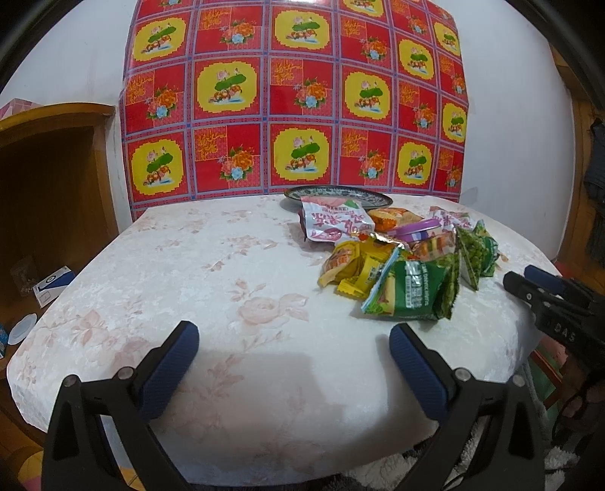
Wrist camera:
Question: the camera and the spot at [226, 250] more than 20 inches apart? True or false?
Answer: False.

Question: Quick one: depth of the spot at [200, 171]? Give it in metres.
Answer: The camera is 0.40 metres from the spot at [200, 171].

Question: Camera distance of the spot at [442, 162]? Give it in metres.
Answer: 0.50 metres from the camera.

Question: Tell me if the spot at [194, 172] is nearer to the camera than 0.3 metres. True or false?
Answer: False.

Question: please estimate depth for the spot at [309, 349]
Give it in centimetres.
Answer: Looks like 11 centimetres.

